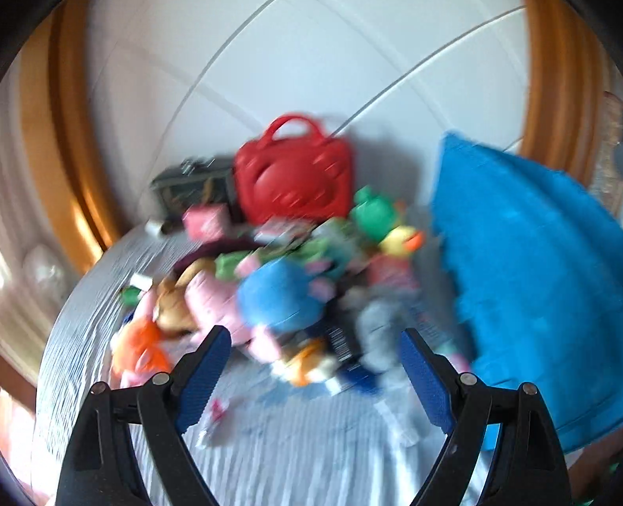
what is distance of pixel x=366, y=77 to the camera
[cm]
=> 50.9 centimeters.
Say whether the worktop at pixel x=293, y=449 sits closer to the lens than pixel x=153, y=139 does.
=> Yep.
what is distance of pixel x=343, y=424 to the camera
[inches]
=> 10.7 inches.
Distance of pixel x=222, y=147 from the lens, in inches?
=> 24.9 inches.
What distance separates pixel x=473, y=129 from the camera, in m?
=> 0.561 meters.
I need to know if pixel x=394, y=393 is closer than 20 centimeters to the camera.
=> Nope.
